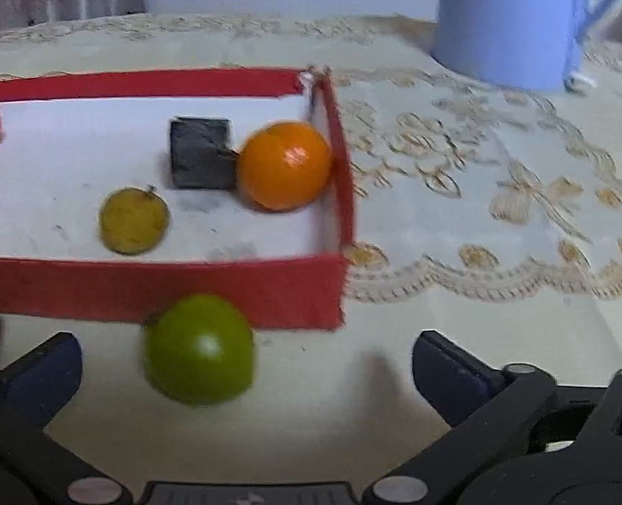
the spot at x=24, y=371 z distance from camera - 9 cm
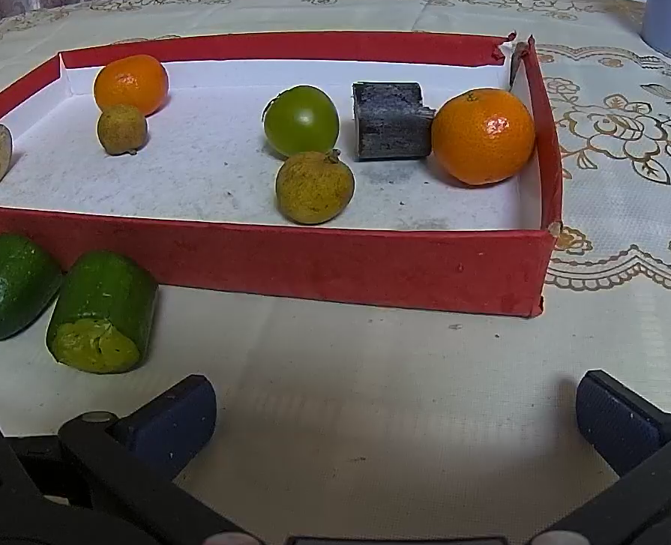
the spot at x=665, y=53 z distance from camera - 39 cm
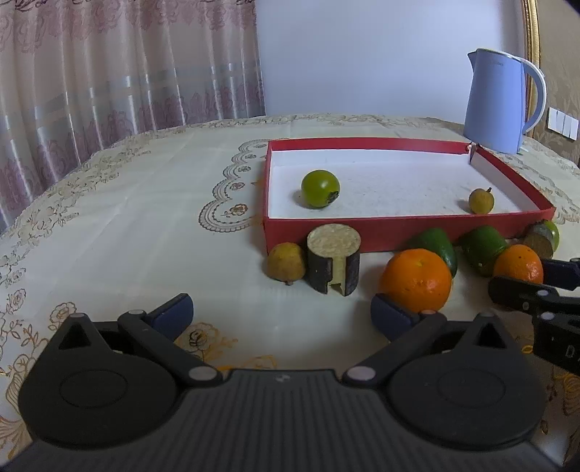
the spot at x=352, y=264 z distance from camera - 16 cm
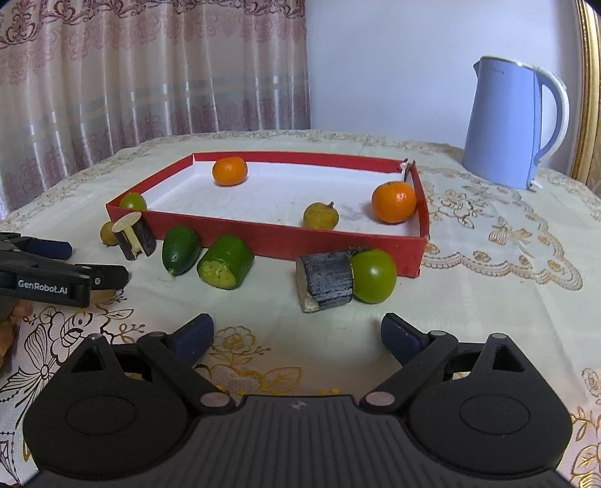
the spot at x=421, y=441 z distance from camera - 4 cm
